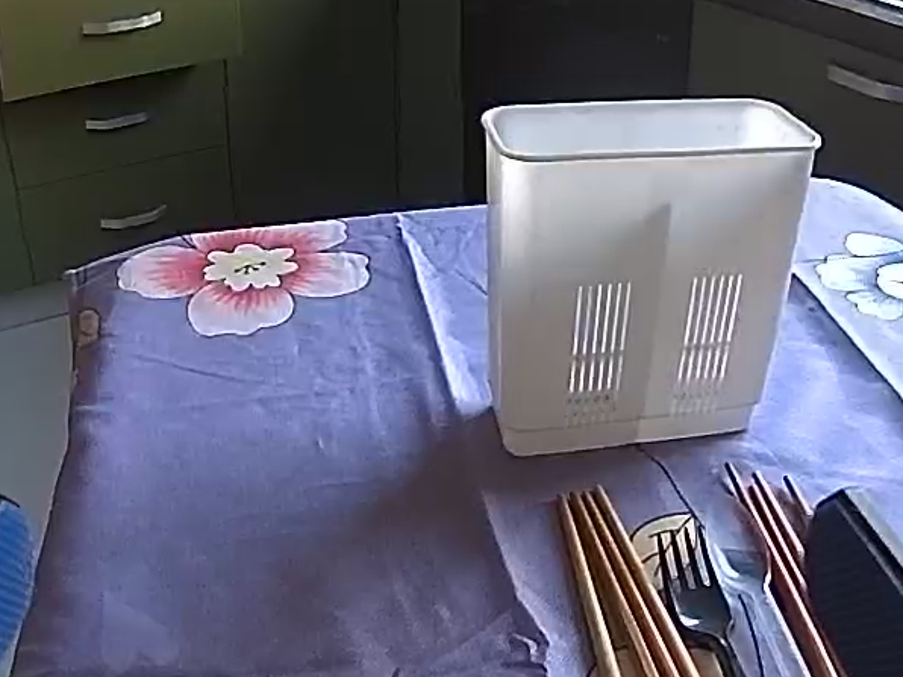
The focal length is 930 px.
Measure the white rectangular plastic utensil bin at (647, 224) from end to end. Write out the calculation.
Actual size ≈ 16.4 cm
Edges: (650, 100), (661, 438)
Apparent size = √((661 - 650)² + (438 - 100)²) = 338 px
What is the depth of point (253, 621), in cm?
35.1
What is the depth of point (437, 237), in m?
0.66
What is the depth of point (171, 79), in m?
1.83
